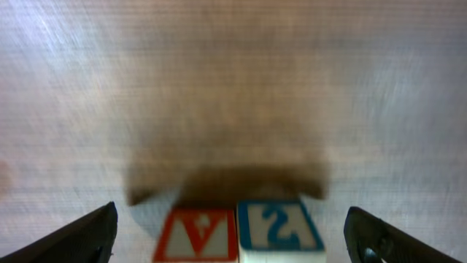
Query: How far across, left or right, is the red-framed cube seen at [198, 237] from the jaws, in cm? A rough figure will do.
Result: Left by 1 centimetre.
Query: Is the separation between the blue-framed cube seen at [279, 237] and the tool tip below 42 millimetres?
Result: Yes.
